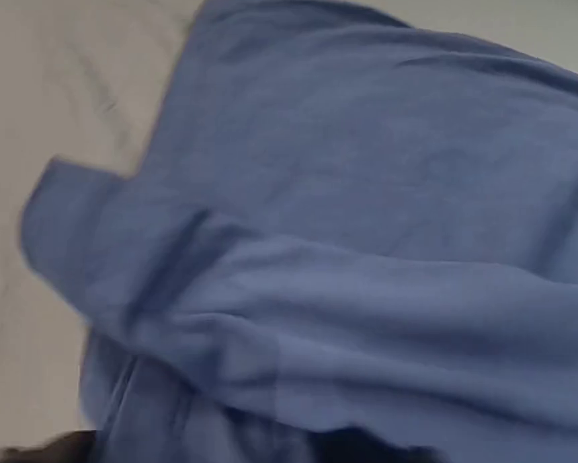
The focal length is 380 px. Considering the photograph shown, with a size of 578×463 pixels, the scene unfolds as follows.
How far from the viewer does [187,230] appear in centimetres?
16.1

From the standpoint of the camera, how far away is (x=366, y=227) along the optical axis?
14.9 centimetres

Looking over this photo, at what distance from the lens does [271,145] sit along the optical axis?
17.3 cm

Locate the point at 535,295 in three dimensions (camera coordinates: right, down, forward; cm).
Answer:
(11.3, 2.5, 15.1)

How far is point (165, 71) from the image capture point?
20.6 centimetres

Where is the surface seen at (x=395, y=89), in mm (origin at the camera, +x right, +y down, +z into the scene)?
(65, -84, 216)

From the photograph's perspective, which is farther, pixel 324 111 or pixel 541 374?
pixel 324 111

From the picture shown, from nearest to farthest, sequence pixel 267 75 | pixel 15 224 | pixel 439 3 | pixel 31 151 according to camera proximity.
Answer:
pixel 15 224 < pixel 31 151 < pixel 267 75 < pixel 439 3

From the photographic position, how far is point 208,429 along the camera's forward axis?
0.399 ft

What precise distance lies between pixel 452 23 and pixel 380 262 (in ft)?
0.90

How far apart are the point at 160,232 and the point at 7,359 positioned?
0.08 meters

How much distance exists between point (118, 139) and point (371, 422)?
16.8 centimetres

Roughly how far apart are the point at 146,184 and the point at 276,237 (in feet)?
0.20

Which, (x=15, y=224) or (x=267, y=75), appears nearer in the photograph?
(x=15, y=224)

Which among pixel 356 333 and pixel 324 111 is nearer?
pixel 356 333

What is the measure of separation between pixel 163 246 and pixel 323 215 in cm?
6.7

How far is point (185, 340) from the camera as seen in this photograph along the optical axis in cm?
13.4

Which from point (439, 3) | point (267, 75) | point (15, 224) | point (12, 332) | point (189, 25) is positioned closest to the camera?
point (12, 332)

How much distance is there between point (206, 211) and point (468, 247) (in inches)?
4.47

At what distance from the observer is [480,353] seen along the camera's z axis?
0.479 feet

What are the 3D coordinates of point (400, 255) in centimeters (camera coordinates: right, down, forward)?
(4.3, 0.8, 14.3)

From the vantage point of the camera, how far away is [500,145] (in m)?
0.20

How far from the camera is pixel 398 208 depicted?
15.8 cm
